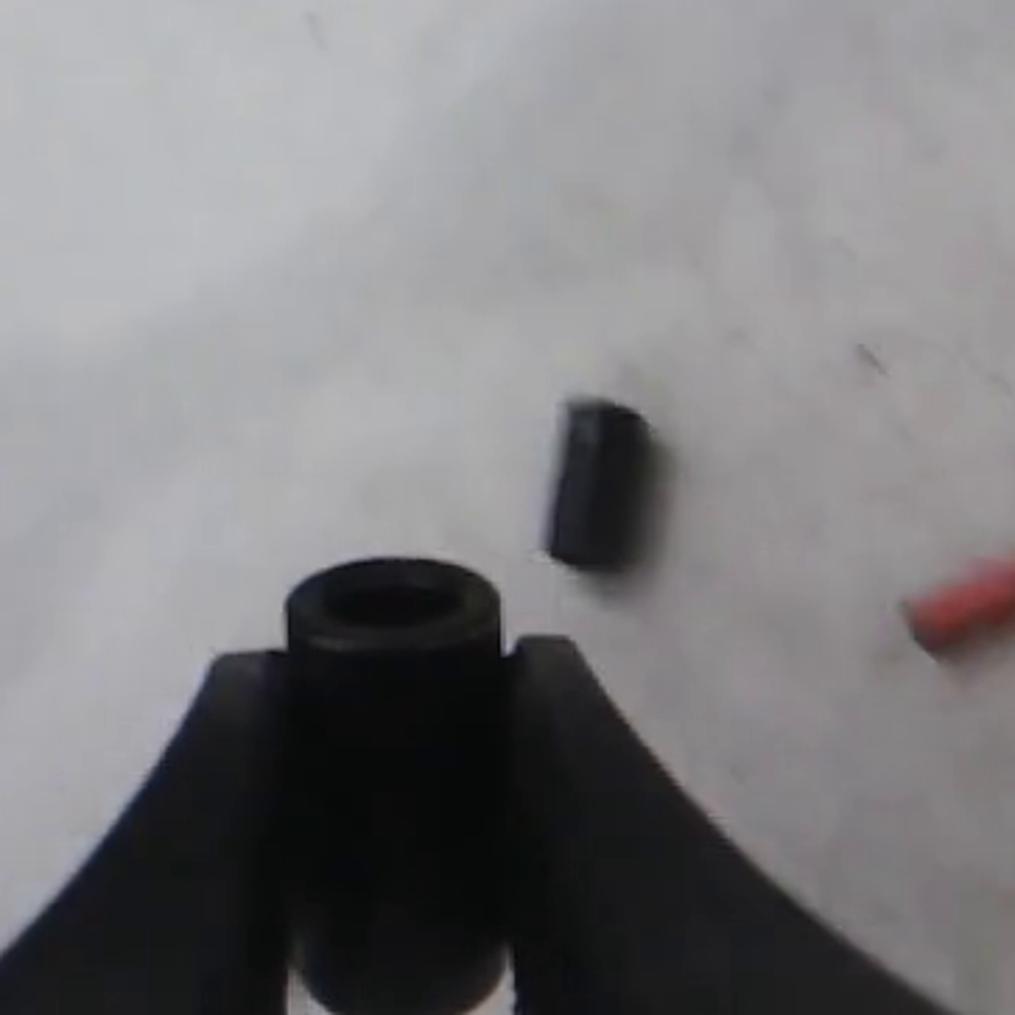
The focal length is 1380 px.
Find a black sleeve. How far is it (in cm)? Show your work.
Pixel: (392, 767)
Edge pixels: (300, 796), (504, 788)
Span in the image = sqrt((504 - 300)^2 + (796 - 788)^2) = 204 px
Actual span ≈ 1.6 cm
Distance = focal length * actual span / span in the image = 1380 * 1.6 / 204 = 10.8 cm
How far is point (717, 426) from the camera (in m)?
0.29
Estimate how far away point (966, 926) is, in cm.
22.5
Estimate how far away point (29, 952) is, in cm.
7.6
